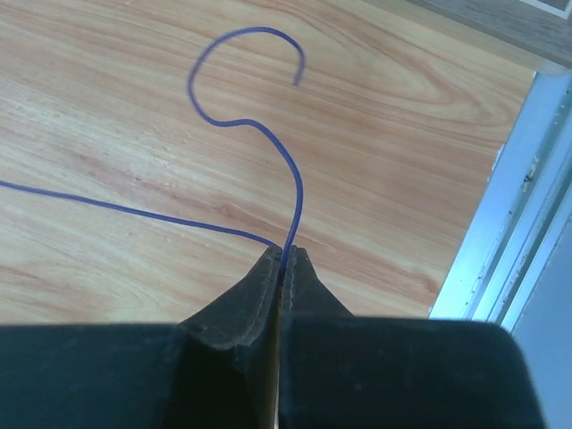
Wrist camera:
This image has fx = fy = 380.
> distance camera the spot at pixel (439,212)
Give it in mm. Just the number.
235
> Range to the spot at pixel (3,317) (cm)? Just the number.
27.6
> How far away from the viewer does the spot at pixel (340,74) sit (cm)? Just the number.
22.5
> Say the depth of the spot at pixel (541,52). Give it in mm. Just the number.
191
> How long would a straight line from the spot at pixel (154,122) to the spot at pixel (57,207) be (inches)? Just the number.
3.5
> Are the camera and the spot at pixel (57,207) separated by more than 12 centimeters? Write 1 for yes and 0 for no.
1
